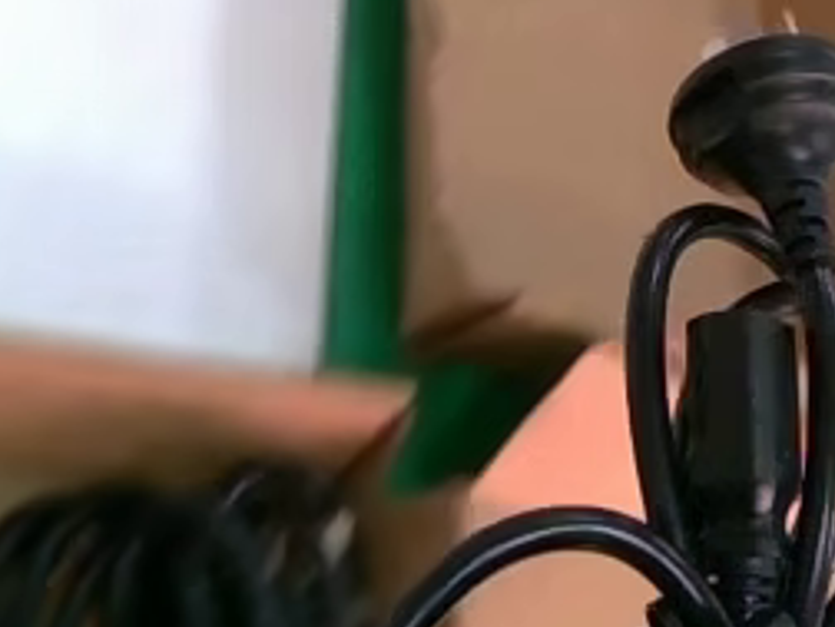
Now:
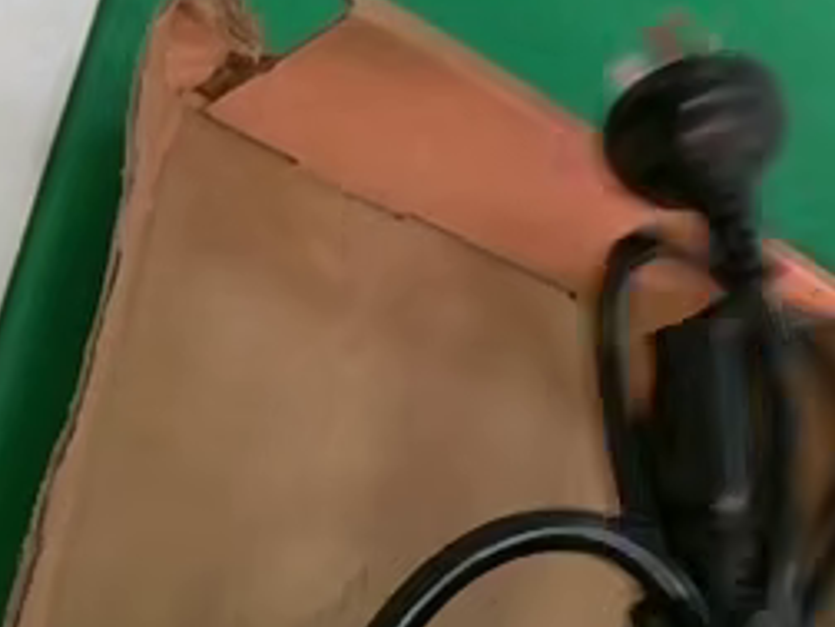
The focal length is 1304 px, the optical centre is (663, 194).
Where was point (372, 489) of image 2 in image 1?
out of view
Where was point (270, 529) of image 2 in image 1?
out of view
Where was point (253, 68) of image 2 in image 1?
out of view
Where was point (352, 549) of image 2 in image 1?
out of view
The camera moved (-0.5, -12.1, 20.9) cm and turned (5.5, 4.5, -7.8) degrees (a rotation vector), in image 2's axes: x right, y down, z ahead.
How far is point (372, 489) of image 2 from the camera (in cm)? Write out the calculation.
Same point in image 1: out of view, so can't triangulate
Depth ≈ 27.1 cm
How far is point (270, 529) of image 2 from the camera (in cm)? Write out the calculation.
Same point in image 1: out of view, so can't triangulate
Depth ≈ 25.0 cm
